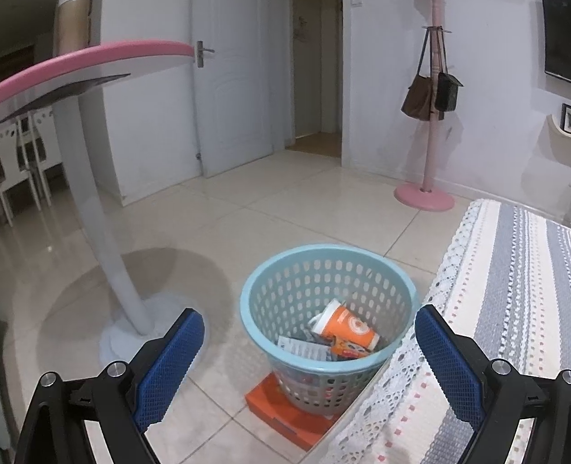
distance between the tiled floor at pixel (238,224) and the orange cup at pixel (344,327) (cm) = 96
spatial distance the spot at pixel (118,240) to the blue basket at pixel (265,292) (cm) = 118
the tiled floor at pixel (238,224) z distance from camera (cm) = 136
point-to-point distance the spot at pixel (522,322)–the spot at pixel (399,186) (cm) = 151
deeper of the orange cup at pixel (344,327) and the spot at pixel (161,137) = spot at pixel (161,137)
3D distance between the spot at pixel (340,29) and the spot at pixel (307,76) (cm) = 77
